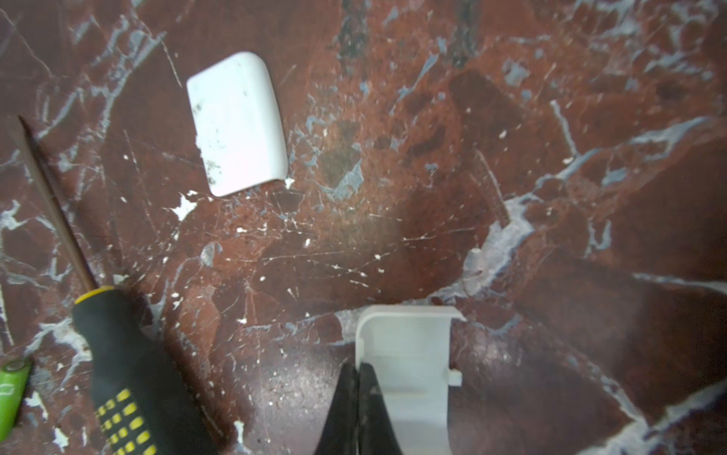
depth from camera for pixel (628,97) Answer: 0.087 m
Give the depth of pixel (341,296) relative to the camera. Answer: 0.107 m
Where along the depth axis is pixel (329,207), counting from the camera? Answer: 0.106 m
